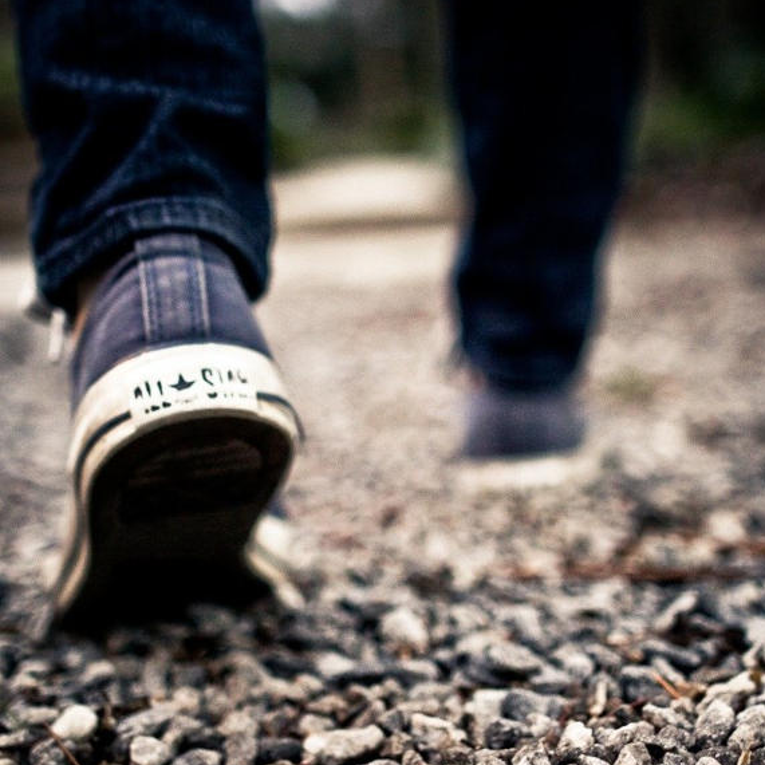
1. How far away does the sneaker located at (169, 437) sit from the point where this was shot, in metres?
0.324 metres
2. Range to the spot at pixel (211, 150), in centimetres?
35.3 centimetres
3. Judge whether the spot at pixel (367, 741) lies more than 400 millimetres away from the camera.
Nope
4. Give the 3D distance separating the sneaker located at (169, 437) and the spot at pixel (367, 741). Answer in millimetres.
131 millimetres
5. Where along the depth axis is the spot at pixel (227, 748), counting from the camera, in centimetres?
34.4 centimetres
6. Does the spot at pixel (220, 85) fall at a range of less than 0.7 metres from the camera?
Yep
